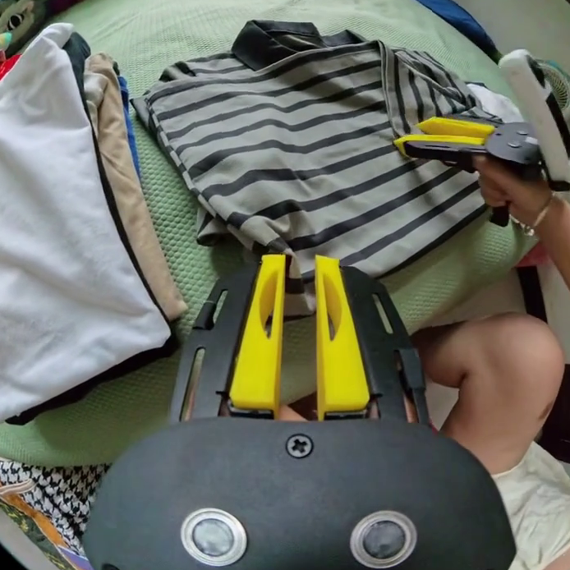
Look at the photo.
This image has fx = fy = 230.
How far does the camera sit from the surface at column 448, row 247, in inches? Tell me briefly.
Looking through the camera, the surface at column 448, row 247 is about 9.8 inches away.
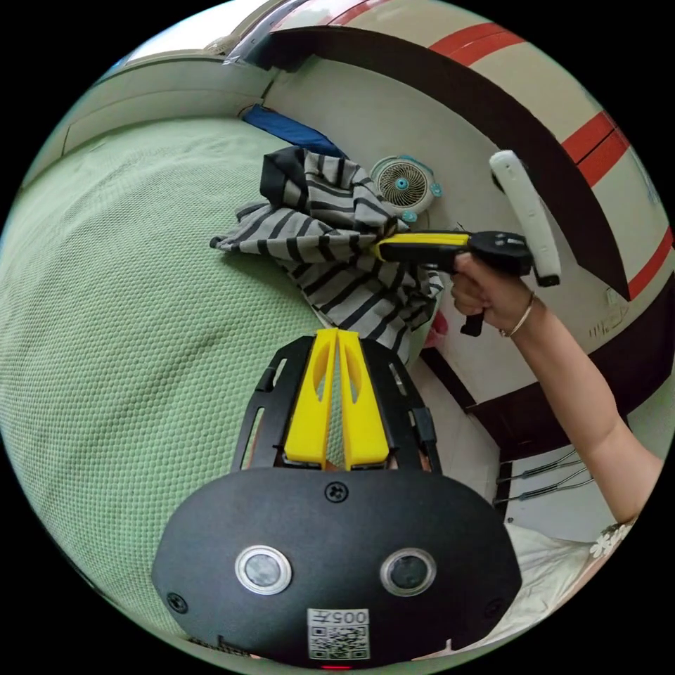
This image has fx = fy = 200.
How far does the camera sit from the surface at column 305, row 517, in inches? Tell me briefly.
Looking through the camera, the surface at column 305, row 517 is about 1.6 inches away.
